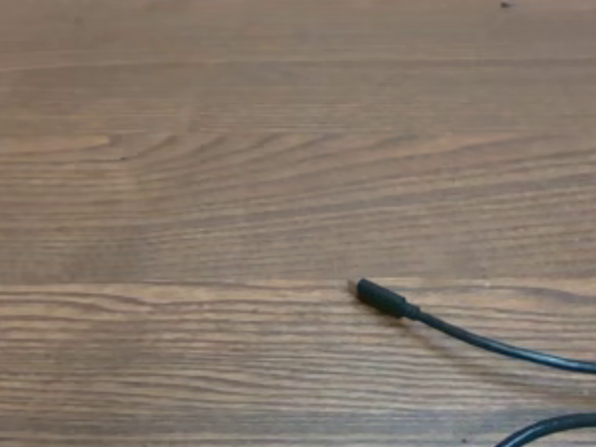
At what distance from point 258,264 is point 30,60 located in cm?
26.6

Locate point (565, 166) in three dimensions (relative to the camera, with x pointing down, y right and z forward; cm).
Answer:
(-3.2, 15.3, 37.8)

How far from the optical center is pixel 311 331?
0.283m

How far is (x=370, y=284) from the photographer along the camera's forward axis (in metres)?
0.297

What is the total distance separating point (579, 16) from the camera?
52.4cm

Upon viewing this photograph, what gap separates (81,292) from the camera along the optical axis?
0.295 m

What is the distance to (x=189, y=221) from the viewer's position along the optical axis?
1.096 feet

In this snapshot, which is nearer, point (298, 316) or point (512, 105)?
point (298, 316)

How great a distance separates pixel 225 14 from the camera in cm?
51.6

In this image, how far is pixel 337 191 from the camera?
355mm

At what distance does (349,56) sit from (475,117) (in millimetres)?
108

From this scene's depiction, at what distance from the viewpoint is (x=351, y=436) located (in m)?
0.245

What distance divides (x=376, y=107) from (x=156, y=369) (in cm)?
23.3

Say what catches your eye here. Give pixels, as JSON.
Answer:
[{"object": "cables", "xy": [577, 365]}]

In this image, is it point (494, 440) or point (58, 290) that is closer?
point (494, 440)

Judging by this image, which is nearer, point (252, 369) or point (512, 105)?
point (252, 369)

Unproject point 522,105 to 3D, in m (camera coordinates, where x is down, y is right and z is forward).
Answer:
(-0.076, 0.144, 0.427)

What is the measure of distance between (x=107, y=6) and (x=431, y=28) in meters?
0.260
